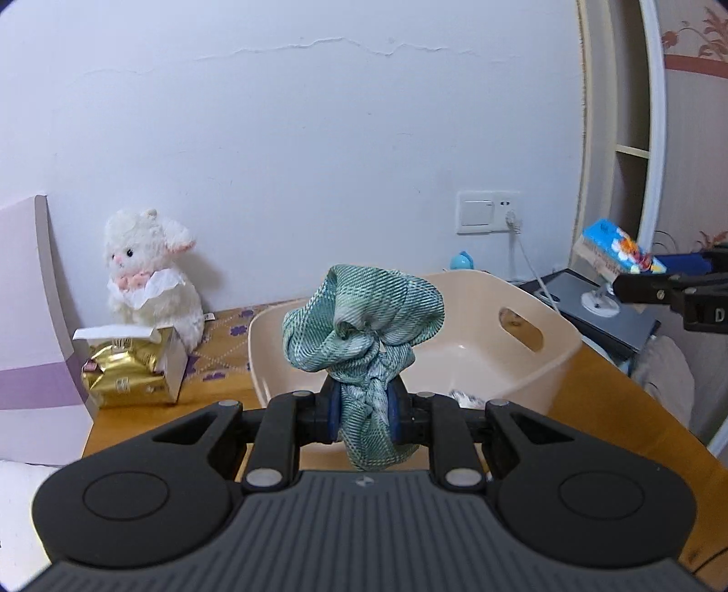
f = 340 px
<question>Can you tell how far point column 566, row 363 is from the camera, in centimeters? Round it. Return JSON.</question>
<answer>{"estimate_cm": 26}</answer>
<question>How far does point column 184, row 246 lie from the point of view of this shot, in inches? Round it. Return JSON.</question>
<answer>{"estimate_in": 17}</answer>
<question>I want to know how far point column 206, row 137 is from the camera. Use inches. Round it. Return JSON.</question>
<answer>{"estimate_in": 18}</answer>
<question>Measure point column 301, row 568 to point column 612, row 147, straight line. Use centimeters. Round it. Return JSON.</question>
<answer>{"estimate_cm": 104}</answer>
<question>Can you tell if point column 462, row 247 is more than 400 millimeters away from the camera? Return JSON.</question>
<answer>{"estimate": true}</answer>
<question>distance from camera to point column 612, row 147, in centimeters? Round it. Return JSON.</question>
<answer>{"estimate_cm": 68}</answer>
